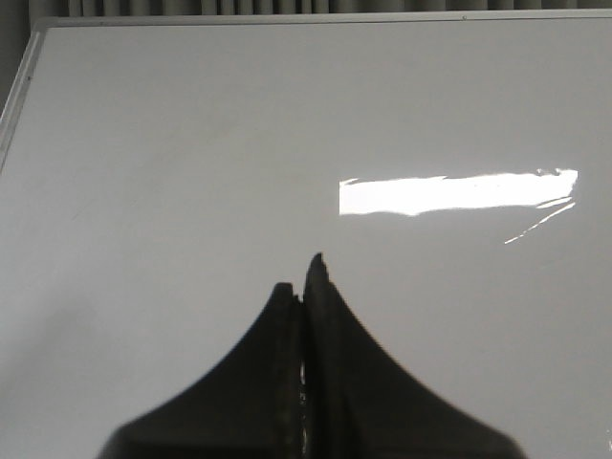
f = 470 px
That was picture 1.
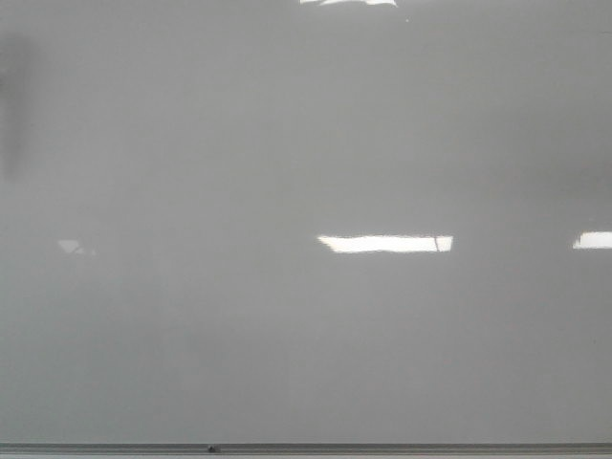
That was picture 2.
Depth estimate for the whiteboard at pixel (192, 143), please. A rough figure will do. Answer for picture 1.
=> about 555 millimetres
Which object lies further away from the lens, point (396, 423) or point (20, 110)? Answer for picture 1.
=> point (20, 110)
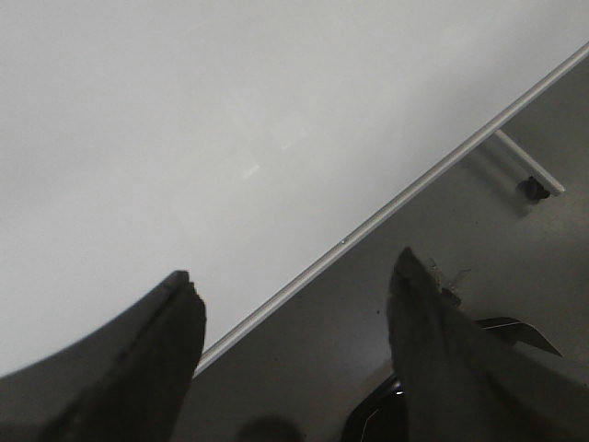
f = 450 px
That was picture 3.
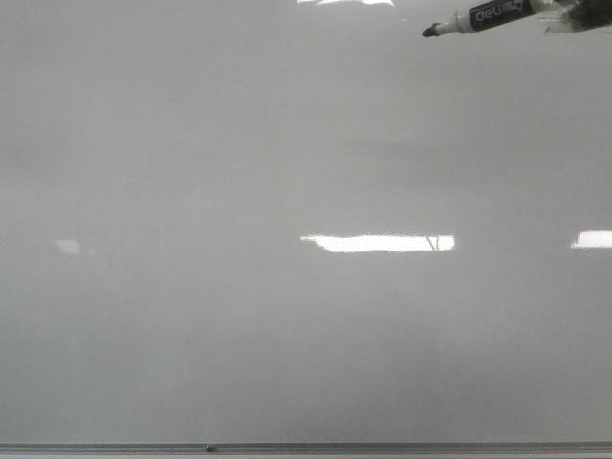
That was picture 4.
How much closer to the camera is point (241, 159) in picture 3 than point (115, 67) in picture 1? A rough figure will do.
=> 255 millimetres
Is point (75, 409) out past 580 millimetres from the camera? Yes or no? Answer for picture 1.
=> no
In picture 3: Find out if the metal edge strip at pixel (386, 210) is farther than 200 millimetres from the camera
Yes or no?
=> yes
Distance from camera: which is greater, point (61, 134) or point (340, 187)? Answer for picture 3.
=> point (340, 187)
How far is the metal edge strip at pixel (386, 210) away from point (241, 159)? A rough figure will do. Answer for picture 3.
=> about 189 millimetres
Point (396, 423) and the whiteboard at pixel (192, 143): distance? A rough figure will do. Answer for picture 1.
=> about 524 millimetres
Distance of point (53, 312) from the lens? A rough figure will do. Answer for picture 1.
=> about 462 millimetres
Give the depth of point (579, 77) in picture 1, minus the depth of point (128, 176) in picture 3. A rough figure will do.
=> 291 millimetres
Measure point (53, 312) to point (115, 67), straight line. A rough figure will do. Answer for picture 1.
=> about 319 millimetres
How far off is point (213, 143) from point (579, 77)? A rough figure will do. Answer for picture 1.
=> about 470 millimetres
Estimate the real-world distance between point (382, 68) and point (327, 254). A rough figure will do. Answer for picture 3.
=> about 187 millimetres
